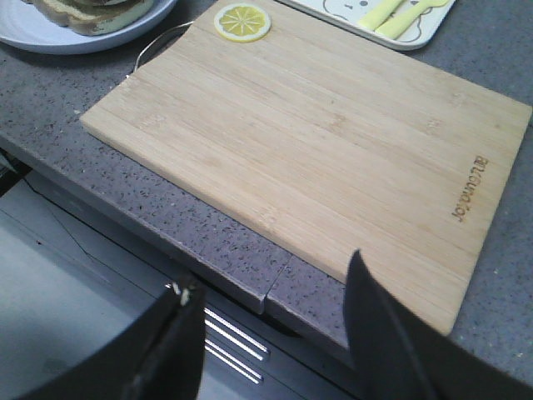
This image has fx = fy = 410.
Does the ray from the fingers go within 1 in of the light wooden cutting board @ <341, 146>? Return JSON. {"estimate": false}
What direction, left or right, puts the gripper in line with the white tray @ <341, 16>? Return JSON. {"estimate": "right"}
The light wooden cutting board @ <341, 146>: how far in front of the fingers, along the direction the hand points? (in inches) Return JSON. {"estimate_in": 9.4}
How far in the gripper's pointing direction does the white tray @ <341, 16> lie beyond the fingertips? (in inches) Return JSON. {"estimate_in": 15.9}
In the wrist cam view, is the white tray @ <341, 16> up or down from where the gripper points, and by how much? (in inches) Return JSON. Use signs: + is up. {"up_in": 3.6}
